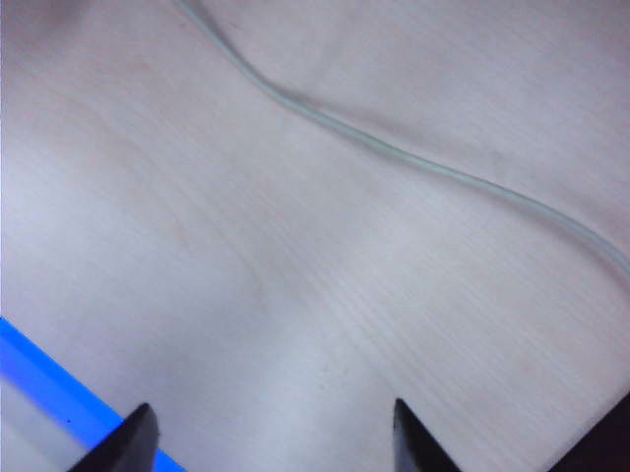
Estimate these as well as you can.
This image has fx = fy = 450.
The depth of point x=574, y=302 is 7.2 in.
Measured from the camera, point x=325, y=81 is 7.5 in away.
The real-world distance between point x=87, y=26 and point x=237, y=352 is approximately 6.7 in.
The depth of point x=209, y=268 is 8.4 in.
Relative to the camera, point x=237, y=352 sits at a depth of 8.5 in.
